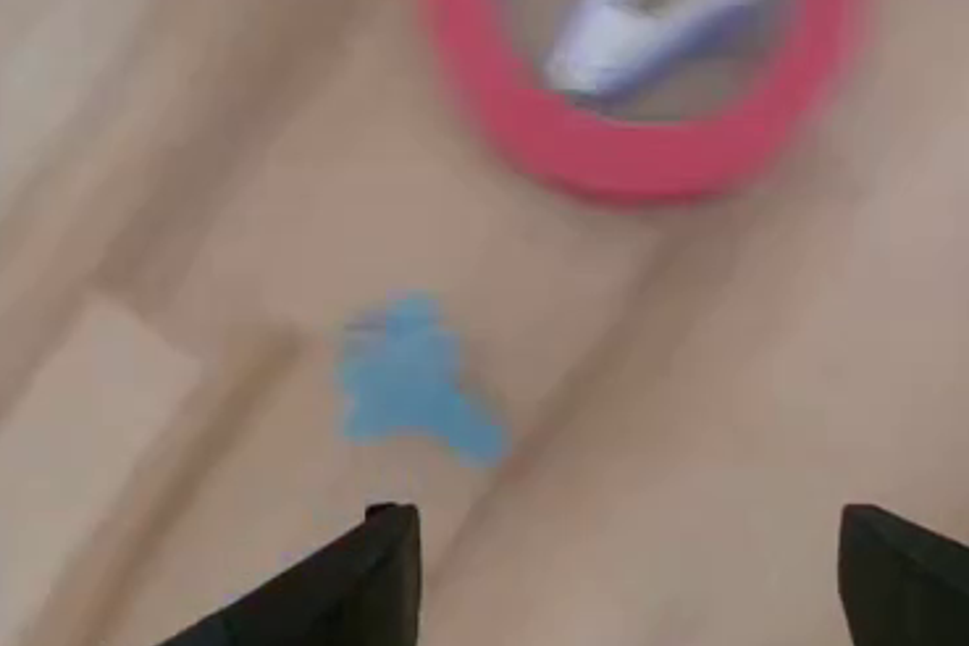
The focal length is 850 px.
Prompt: Which way does the small blue scrap at pixel (416, 389) slide in the picture if it's pulled away from the red roll at pixel (642, 161), right or left?
Response: Left.

Prompt: If the red roll at pixel (642, 161) and the small blue scrap at pixel (416, 389) swapped places, which one would move rightward in the picture, the red roll at pixel (642, 161) or the small blue scrap at pixel (416, 389)?
Response: The small blue scrap.

